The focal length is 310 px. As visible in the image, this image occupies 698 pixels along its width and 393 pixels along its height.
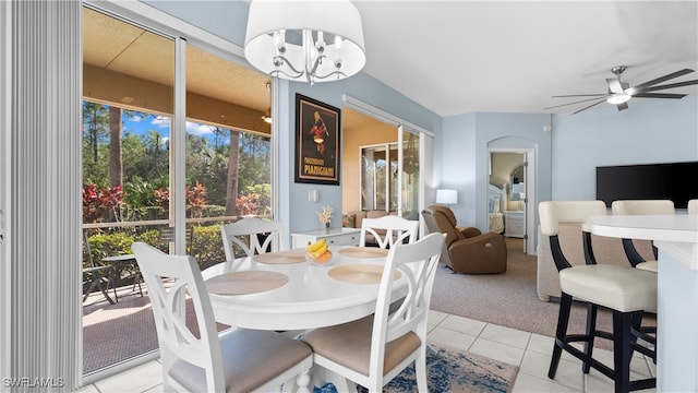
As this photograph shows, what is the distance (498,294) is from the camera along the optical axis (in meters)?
3.41

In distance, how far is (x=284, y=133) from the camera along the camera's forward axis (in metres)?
2.94

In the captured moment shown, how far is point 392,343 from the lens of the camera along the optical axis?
1315 mm

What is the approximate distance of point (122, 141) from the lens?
2014 mm

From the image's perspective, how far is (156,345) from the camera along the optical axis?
6.97 ft

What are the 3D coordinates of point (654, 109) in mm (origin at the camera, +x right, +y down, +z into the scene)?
(5052, -1432, 5121)

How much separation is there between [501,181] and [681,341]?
759cm

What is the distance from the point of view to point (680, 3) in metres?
2.47

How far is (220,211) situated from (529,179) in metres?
5.78

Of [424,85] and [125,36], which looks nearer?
[125,36]

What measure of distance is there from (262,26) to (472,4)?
78.7 inches

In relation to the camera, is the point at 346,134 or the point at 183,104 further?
the point at 346,134

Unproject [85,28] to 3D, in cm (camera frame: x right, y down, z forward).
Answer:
(-155, -99, 183)

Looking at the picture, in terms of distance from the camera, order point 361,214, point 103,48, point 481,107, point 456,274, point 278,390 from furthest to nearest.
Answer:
point 361,214
point 481,107
point 456,274
point 103,48
point 278,390

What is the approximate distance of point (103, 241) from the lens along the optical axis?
199 cm

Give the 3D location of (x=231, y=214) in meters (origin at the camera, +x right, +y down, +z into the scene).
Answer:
(-1.01, 0.16, 2.67)

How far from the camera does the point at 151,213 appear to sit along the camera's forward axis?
215cm

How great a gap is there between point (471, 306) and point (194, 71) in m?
3.24

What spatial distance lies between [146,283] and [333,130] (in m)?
2.67

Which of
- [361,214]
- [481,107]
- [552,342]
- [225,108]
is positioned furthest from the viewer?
[361,214]

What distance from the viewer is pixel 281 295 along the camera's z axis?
45.7 inches

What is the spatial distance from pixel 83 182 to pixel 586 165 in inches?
279

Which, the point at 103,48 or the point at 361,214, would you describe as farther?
the point at 361,214
